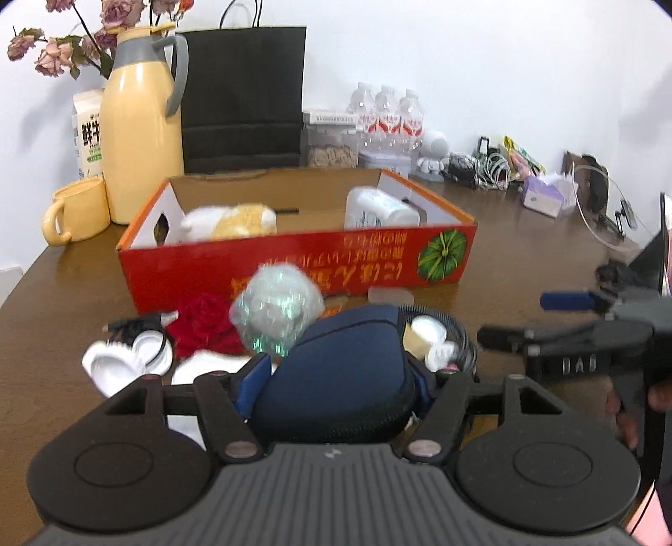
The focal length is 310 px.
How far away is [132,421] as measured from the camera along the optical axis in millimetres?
60

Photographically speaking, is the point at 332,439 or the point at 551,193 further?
the point at 551,193

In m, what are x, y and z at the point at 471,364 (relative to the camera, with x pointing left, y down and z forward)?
(-0.101, 0.062, 0.211)

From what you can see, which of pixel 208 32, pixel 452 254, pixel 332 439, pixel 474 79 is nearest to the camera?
pixel 332 439

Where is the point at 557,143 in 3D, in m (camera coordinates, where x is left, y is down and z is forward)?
(-0.847, -0.521, 0.887)

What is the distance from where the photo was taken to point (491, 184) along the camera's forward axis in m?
0.780

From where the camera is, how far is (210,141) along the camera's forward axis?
519 mm

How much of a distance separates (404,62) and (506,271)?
23.64 inches

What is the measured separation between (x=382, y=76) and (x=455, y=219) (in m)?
0.539

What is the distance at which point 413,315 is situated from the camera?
254 mm

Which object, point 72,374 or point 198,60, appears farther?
point 198,60

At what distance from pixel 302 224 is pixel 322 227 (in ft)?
0.093

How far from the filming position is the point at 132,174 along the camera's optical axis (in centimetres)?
37.3

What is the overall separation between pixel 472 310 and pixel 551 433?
248 millimetres

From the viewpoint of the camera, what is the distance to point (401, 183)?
422mm

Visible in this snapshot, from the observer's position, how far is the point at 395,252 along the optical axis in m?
0.275

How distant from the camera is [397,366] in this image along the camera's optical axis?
11.5cm

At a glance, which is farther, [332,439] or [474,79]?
[474,79]

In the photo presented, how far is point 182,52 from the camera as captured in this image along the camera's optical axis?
31.0 cm

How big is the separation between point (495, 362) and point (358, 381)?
6.74 inches

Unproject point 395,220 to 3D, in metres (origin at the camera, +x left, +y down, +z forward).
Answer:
(-0.062, -0.061, 0.310)

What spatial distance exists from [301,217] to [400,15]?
612 mm

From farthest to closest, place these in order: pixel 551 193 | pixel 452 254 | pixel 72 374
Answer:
pixel 551 193 > pixel 452 254 > pixel 72 374
